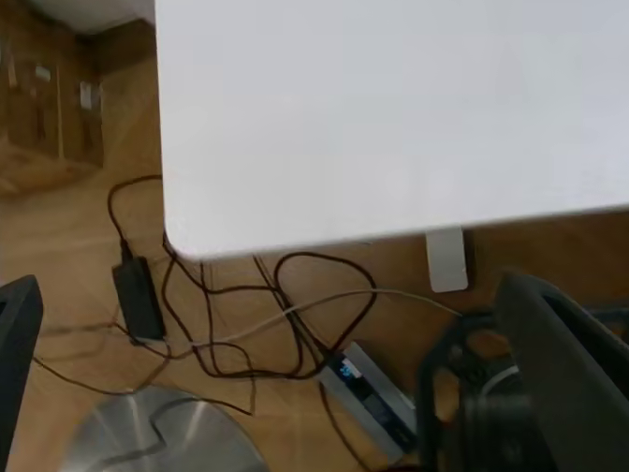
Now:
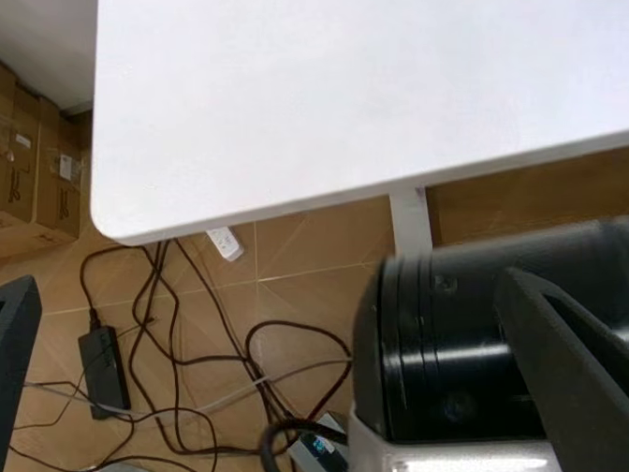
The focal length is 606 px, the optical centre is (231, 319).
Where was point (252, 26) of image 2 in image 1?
[311, 59]
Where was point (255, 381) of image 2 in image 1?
[284, 311]
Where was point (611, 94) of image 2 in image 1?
out of view
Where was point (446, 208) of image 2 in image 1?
hidden
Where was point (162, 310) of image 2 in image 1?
hidden
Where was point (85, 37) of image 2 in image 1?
out of view
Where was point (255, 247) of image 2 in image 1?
hidden
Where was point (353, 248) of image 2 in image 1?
hidden
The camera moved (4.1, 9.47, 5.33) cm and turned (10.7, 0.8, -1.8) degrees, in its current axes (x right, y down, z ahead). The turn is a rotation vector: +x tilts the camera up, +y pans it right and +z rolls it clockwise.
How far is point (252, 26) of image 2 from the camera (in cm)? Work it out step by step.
Same point in image 1: (311, 59)
Lens distortion: small
Without the rotation = (311, 59) rotated by (-10.7, -0.8, 1.8) degrees = (304, 187)
Parallax in y = 187 - 26 = 161 px
Pixels from centre = 187 - 319 = -132 px
Depth = (focal length * move down - pixels from centre * move ahead) / parallax = (606 * 9.47 - (-132) * 5.33) / 161 = (5738.82 - (-703.56)) / 161 = 6442.38 / 161 = 40.0 cm
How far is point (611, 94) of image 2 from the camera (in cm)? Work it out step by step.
Same point in image 1: out of view, so can't triangulate
Estimated depth ≈ 29.6 cm
